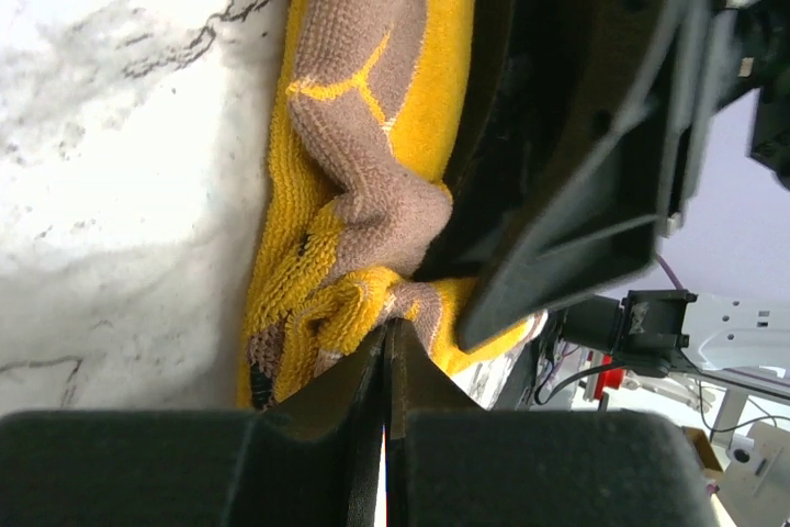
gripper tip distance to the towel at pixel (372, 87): 7.1 cm.
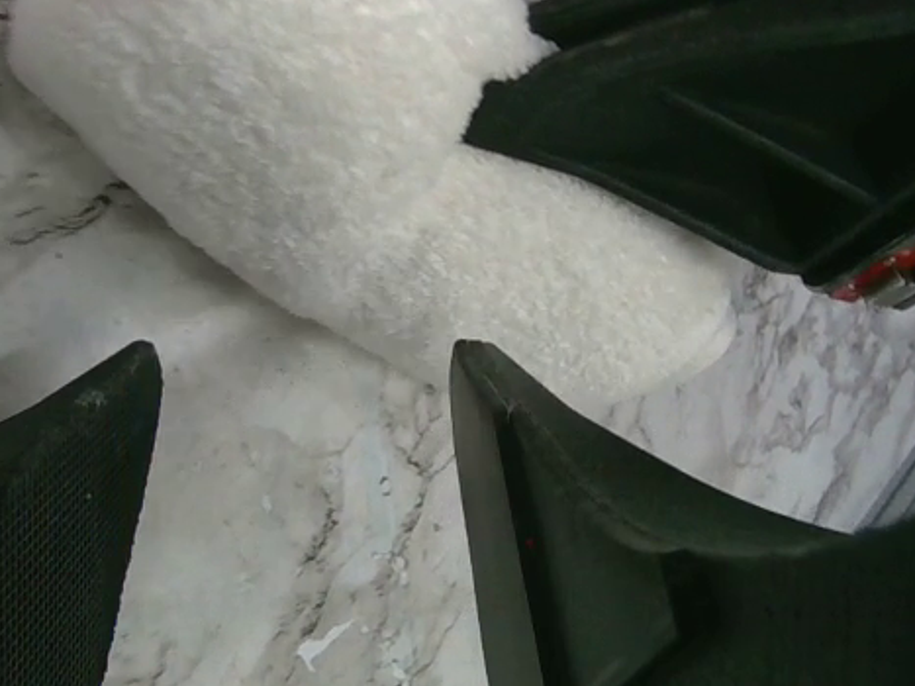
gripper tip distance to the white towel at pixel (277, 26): 5.9 cm.
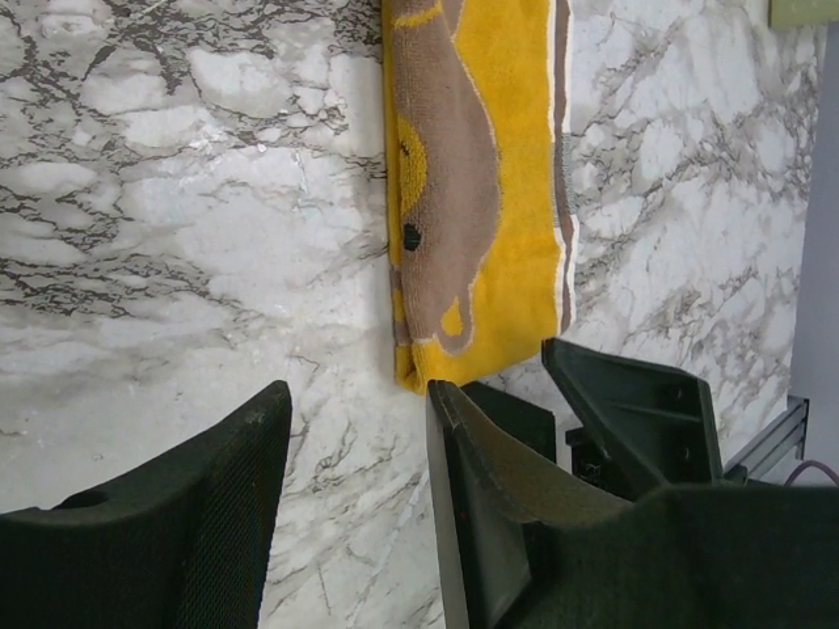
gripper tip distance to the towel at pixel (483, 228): 15.8 cm.
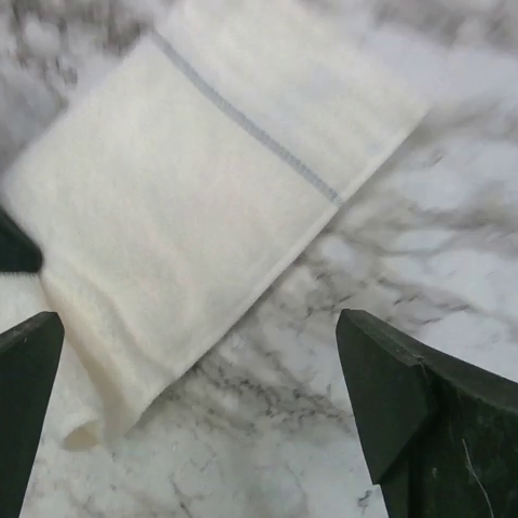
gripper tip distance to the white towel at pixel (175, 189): 11.9 cm.
